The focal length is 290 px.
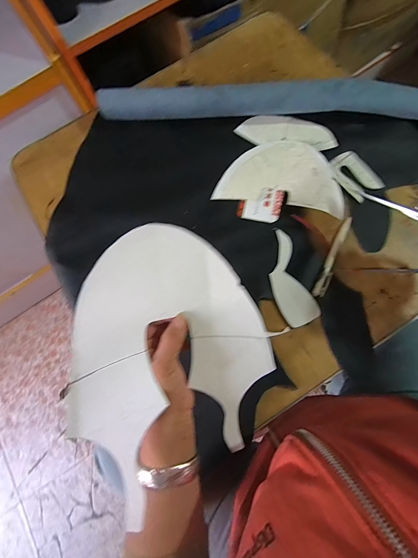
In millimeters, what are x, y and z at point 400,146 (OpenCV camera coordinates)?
(306, -212, 458)

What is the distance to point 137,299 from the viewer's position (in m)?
0.29

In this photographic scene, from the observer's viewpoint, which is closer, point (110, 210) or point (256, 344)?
point (256, 344)

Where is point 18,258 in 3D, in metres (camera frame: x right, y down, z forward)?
(-0.529, -0.056, 0.802)

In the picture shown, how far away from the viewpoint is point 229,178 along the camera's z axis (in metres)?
0.47

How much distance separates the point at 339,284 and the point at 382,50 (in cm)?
110.3

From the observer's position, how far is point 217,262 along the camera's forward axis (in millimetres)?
298

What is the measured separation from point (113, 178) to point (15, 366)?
0.85 meters

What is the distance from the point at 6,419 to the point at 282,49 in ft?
4.20

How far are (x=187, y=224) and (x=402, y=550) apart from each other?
401mm

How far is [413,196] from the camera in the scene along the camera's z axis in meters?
0.44

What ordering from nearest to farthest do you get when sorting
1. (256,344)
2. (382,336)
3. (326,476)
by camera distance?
(326,476)
(256,344)
(382,336)

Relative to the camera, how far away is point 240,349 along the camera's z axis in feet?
1.04

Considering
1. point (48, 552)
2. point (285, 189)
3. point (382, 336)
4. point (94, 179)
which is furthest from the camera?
point (48, 552)

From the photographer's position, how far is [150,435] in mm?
275

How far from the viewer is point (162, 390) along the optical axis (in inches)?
10.62

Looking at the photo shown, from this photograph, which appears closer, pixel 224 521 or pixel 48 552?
pixel 224 521

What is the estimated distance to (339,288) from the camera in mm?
407

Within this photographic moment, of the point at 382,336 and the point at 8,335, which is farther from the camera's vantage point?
the point at 8,335

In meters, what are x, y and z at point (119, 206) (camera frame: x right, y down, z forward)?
(-0.151, -0.123, 0.487)

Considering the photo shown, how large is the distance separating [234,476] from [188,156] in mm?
530

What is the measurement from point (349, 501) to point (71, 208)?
1.676ft

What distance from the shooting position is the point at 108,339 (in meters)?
0.28
